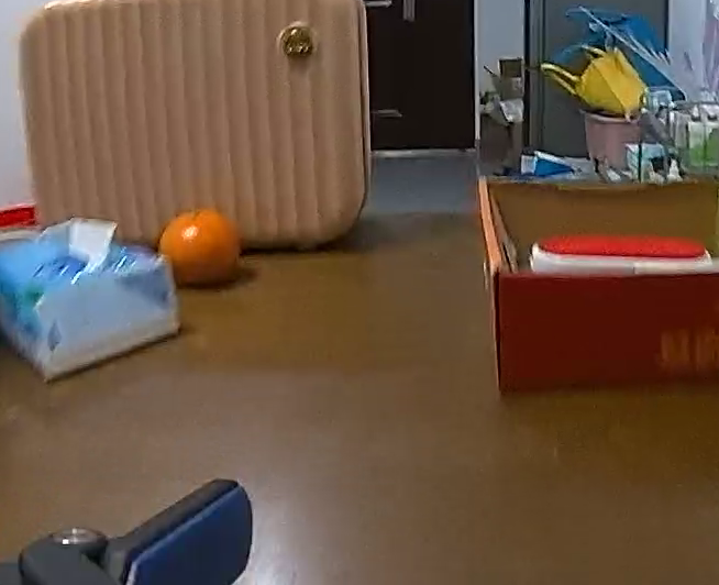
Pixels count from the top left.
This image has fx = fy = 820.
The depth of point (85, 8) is 63.4 centimeters.
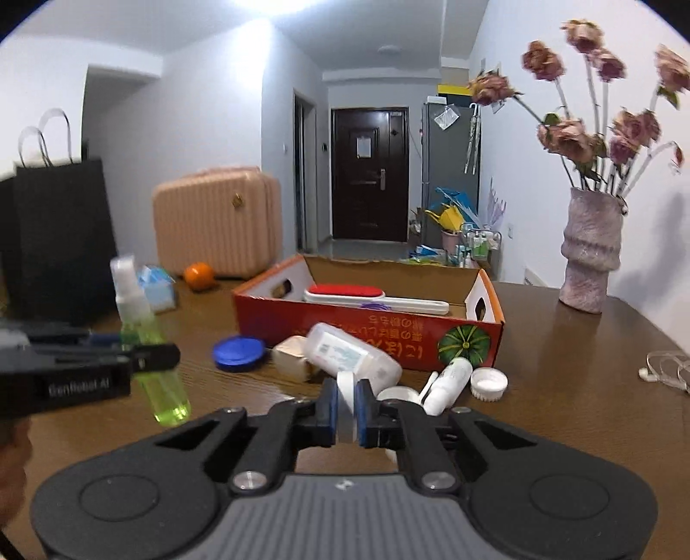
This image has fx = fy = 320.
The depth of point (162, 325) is 46.7 centimeters.
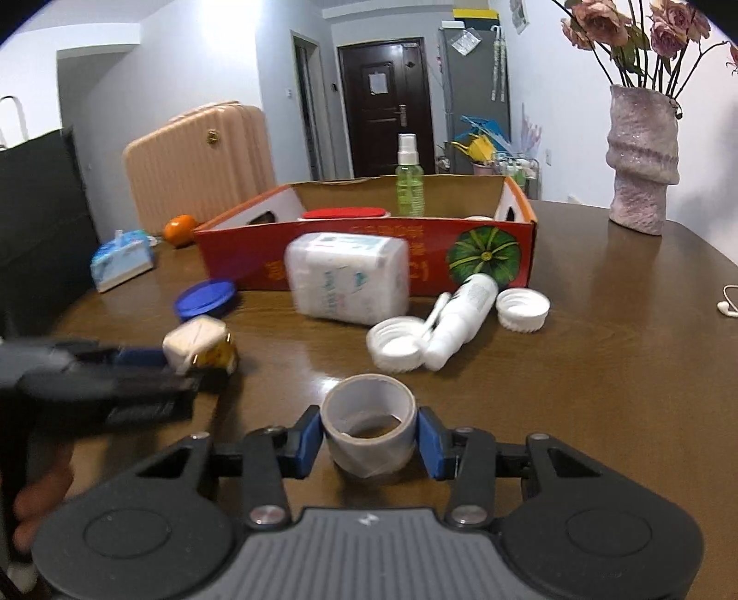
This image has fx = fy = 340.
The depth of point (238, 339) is 26.8 centimeters.
